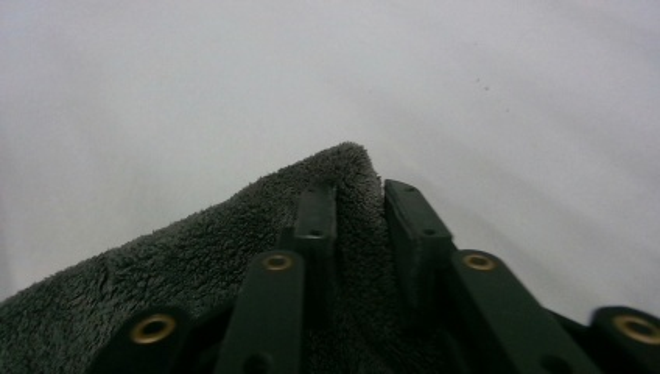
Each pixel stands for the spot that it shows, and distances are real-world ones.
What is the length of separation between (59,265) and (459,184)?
6.52 inches

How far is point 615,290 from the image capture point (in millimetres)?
114

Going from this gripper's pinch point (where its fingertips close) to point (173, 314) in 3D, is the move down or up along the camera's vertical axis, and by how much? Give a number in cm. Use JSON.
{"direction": "down", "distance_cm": 1.7}

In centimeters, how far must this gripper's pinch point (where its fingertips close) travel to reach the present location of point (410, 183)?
3.8

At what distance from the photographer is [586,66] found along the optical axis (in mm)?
162

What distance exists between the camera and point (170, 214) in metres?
0.143

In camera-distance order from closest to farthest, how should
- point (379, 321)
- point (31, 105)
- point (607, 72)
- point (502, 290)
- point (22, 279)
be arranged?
point (502, 290) → point (379, 321) → point (22, 279) → point (607, 72) → point (31, 105)

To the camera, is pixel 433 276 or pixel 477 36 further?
pixel 477 36

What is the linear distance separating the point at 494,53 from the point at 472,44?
0.040 feet

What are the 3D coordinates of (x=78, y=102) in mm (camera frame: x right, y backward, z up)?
(-135, -181, 46)

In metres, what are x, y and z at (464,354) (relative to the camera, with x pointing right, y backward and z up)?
(0.025, -0.063, -0.031)

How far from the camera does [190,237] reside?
95 millimetres

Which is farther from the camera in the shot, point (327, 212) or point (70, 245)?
point (70, 245)

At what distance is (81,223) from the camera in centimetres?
14.4

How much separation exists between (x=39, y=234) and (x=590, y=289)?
0.216m

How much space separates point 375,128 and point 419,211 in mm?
77

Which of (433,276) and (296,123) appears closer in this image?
(433,276)

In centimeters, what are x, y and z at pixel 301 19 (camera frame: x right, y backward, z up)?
(-1.7, -19.8, 9.8)

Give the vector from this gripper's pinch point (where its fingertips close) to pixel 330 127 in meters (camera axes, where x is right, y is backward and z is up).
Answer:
(-0.008, -0.045, 0.034)

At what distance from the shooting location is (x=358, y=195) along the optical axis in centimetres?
9.9

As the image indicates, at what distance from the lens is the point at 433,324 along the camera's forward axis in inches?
3.15

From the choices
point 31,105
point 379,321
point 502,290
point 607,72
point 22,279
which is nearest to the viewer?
point 502,290

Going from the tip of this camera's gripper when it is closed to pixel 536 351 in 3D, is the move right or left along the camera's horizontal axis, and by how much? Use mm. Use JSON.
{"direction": "right", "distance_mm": 21}

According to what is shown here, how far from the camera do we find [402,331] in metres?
0.083

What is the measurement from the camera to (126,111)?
0.174 meters

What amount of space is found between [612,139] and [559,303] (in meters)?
0.078

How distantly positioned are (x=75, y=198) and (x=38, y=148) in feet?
0.141
